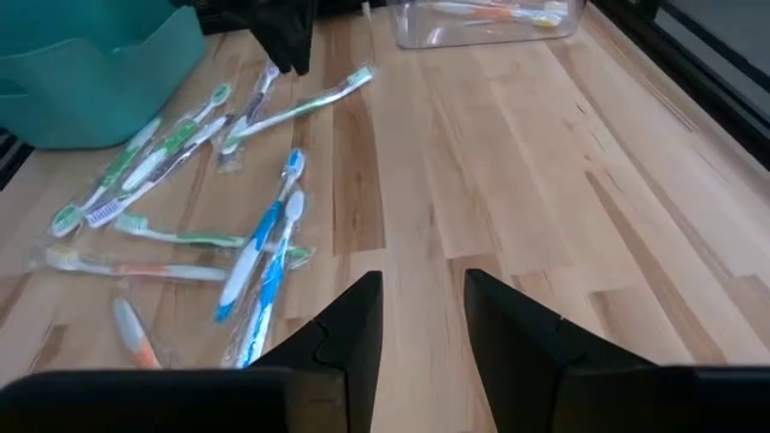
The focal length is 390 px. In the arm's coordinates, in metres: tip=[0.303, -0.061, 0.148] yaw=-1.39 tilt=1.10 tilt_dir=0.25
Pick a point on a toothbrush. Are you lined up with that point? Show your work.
Toothbrush: pixel (236, 284)
Where the gripper would land if lowered vertically: (444, 429)
Offset right in the image ≈ -0.141 m
Offset up in the image ≈ 0.092 m
Image right, in the arm's axes = (cos(yaw), sin(yaw)) = (cos(-1.39), sin(-1.39)) = (0.180, -0.984)
Image up, in the arm's axes = (-sin(yaw), cos(yaw)) = (0.984, 0.180)
Move = offset right · image right + offset up · image up = -0.141 · (0.180, -0.984) + 0.092 · (0.984, 0.180) = (0.065, 0.155) m
Goal = tip + move = (0.303, -0.061) + (0.065, 0.155) = (0.368, 0.094) m
Distance to move = √(0.065² + 0.155²) = 0.168 m
Lined up (within 0.02 m)? 0.168 ≥ 0.02, so no
